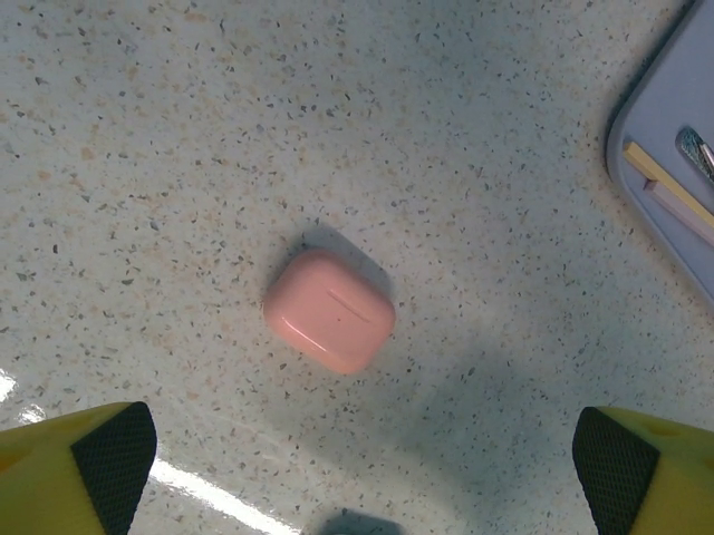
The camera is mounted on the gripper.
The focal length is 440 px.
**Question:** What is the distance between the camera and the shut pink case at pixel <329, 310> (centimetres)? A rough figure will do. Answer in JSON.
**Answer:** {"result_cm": 19}

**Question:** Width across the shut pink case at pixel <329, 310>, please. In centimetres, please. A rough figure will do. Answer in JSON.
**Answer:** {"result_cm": 6}

